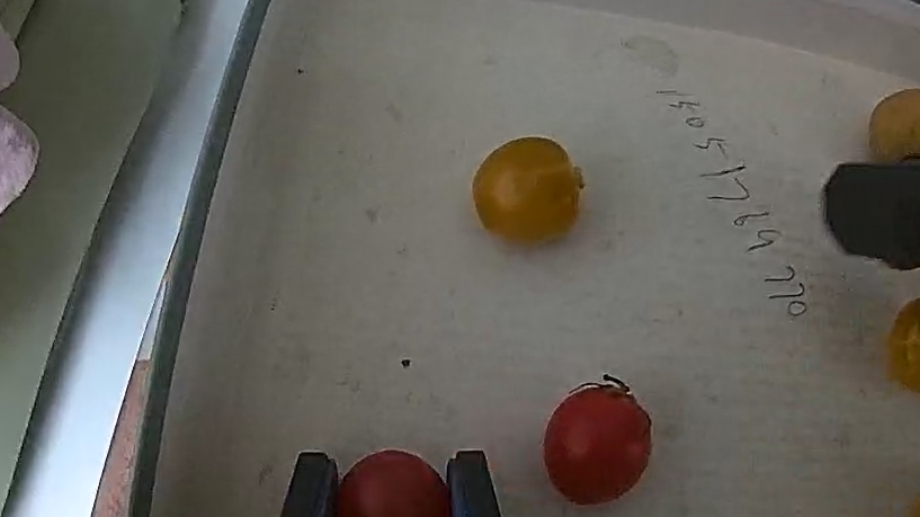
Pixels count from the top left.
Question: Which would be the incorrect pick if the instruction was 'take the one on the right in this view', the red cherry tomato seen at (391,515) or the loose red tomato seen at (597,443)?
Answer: the red cherry tomato

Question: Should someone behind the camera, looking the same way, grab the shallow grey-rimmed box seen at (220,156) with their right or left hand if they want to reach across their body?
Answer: right

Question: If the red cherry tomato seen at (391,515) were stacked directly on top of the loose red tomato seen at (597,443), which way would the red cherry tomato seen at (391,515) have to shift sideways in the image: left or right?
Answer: right

